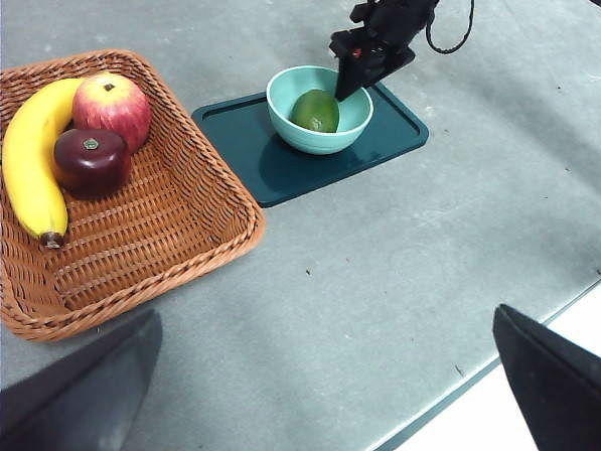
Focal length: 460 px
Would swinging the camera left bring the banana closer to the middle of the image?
Yes
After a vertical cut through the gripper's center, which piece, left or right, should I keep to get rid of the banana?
Right
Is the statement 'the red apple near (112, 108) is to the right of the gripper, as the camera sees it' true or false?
False
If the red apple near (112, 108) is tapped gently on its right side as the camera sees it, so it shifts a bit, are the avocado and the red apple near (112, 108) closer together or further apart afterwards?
Further apart
